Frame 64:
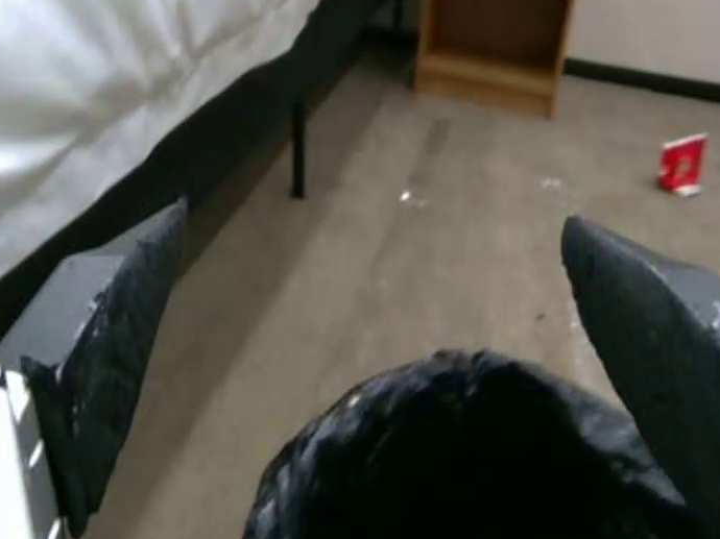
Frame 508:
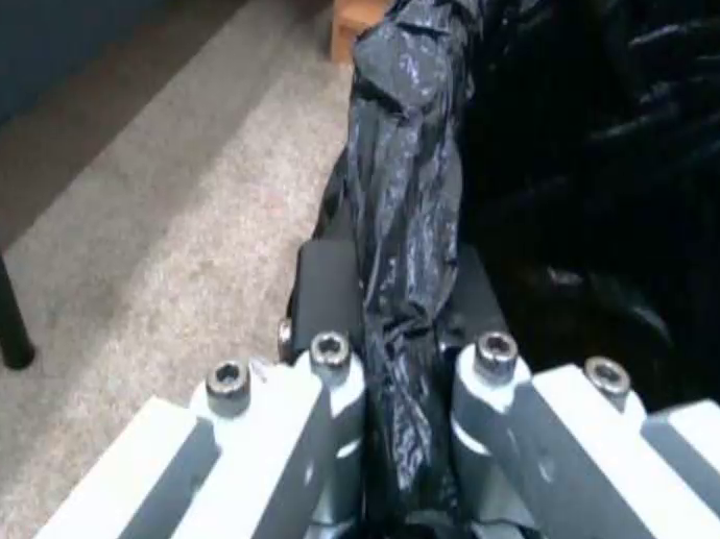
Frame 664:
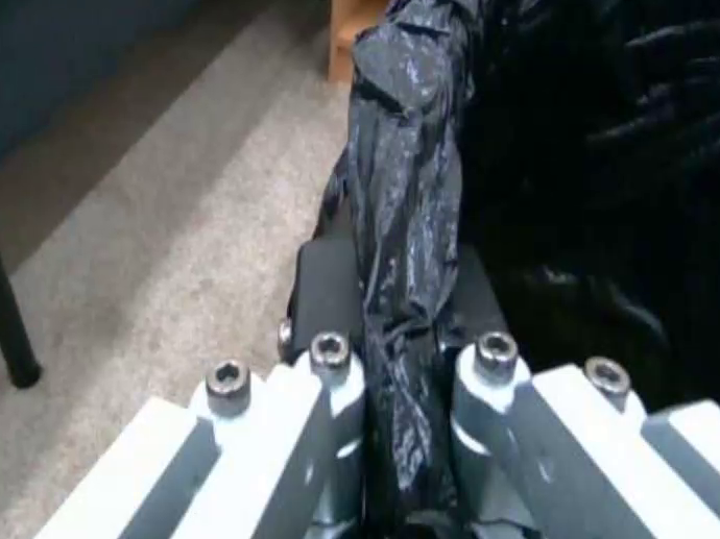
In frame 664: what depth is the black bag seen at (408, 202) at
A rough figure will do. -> 11 cm
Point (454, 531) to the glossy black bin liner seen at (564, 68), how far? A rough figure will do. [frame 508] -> 13 cm
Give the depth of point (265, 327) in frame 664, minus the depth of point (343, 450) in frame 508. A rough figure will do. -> 48 cm
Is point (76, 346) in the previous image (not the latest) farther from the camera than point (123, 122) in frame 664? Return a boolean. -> false
